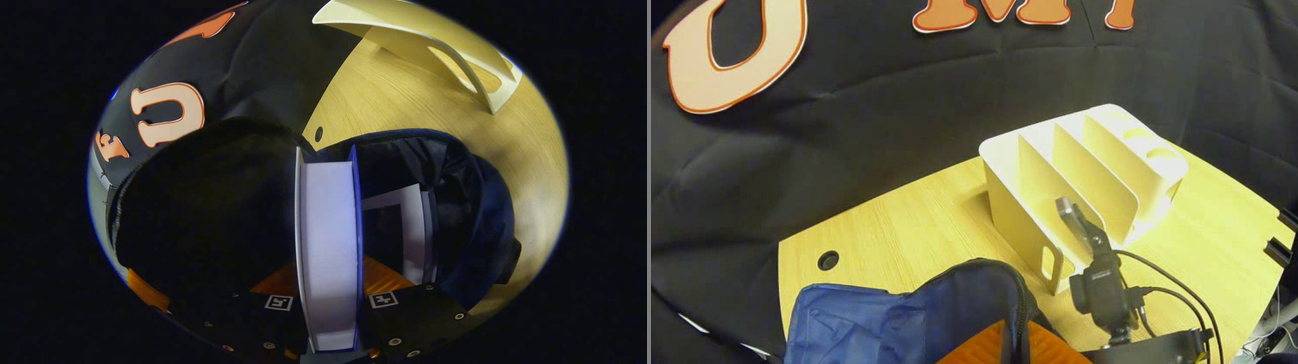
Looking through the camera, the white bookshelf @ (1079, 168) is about 0.506 m away.
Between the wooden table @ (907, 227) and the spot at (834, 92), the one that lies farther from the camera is the wooden table @ (907, 227).
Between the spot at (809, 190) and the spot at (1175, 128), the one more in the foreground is the spot at (809, 190).
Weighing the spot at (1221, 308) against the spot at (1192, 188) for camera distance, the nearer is the spot at (1221, 308).
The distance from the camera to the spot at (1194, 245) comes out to 0.434 m.
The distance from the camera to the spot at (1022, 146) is 0.484 m.
